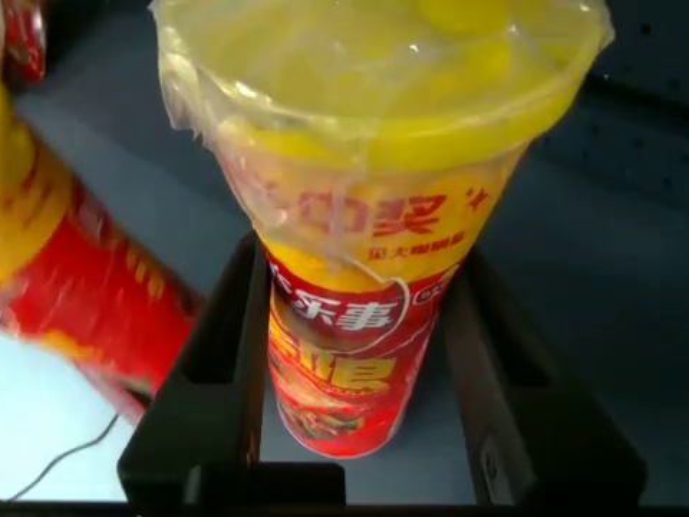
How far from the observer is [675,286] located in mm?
285

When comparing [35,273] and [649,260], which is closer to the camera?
[35,273]

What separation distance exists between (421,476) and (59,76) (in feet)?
1.743

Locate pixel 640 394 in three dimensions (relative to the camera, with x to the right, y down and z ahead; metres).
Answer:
(0.159, 0.073, 0.263)

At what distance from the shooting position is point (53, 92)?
19.05 inches

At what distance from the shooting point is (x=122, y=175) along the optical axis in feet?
1.335

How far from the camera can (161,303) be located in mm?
208

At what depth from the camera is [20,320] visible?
0.155m

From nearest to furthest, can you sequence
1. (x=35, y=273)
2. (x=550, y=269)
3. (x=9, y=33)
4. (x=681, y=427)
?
(x=35, y=273)
(x=681, y=427)
(x=550, y=269)
(x=9, y=33)

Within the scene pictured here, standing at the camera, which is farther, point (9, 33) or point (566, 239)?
point (9, 33)

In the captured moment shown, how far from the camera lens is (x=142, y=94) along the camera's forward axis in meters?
0.458

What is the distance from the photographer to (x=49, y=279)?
0.152 metres

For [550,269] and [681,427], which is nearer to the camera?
[681,427]

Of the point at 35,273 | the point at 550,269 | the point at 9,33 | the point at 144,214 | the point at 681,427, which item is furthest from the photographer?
the point at 9,33

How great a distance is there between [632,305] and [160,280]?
0.861 ft

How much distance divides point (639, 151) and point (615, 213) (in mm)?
40

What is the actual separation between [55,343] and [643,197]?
0.341 metres

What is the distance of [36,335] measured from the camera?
16.5cm

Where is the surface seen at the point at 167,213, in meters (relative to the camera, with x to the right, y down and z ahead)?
(-0.146, -0.037, 0.378)

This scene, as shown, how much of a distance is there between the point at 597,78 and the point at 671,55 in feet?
0.134

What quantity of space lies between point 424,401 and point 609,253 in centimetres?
14.8

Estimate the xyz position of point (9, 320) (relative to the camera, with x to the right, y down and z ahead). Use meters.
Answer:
(-0.114, 0.021, 0.152)

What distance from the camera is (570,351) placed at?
0.279 meters
